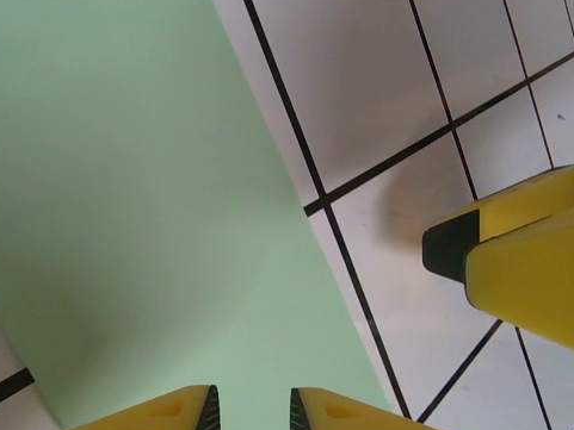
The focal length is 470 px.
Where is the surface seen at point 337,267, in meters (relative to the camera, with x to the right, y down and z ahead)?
(0.018, 0.019, 0.172)

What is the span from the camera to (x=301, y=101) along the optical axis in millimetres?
171

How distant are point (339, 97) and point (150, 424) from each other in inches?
5.67

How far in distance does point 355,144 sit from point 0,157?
12.5 centimetres

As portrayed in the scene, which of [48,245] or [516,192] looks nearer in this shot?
[48,245]

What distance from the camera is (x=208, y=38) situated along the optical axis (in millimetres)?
147

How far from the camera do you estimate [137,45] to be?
0.13 metres

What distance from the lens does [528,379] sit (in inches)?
10.09

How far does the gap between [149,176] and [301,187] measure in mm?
57

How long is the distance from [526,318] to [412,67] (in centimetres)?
14.4

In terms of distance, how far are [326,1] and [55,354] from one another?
157 millimetres

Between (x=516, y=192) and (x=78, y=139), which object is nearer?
(x=78, y=139)

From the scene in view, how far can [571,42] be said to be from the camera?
35.8cm

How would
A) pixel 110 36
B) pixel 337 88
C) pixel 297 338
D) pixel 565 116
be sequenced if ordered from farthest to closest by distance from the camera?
pixel 565 116, pixel 337 88, pixel 297 338, pixel 110 36

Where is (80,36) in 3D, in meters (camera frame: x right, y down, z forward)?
(-0.054, -0.047, 0.120)

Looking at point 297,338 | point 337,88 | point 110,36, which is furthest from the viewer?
point 337,88

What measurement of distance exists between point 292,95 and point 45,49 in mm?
82

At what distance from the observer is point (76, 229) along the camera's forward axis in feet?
0.37

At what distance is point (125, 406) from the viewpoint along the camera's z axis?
11.6cm

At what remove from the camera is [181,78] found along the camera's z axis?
139 mm

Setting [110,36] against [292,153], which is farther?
[292,153]

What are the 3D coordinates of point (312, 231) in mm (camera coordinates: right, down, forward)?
(9, 6, 166)

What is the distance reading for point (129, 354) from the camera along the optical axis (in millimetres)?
118
